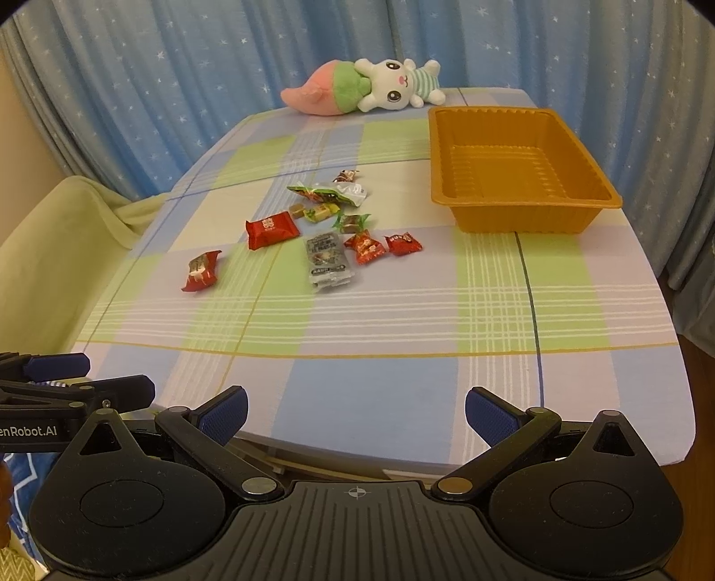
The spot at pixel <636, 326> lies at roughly 24 cm from the camera.
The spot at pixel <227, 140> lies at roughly 75 cm from the camera.
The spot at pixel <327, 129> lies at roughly 63 cm from the camera.
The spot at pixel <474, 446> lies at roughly 23 cm from the camera.
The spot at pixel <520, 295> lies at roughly 30 cm from the camera.
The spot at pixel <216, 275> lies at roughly 42 cm from the camera.
